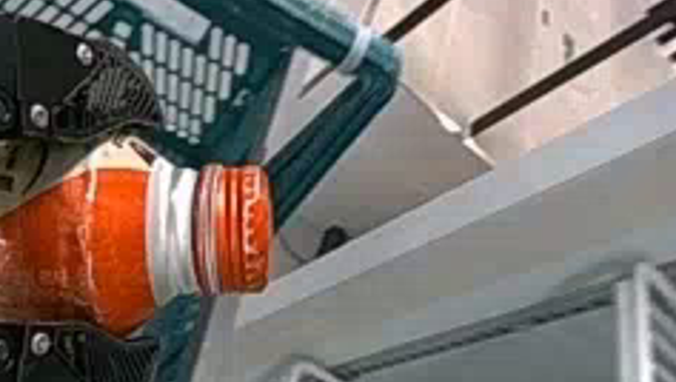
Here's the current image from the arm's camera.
camera proximity pixel (386, 92) vs the orange-capped bottle @ (49, 235): the orange-capped bottle @ (49, 235)
camera depth of pixel (346, 124): 25 centimeters
measured distance pixel (198, 272) to the orange-capped bottle @ (49, 235): 3 centimeters
real distance pixel (529, 277) to pixel (386, 92): 19 centimeters
sensor-to-pixel (198, 272) distance: 15 centimeters
depth offset pixel (529, 277) relative to pixel (241, 240): 21 centimeters
depth reading for pixel (623, 81): 208 centimeters
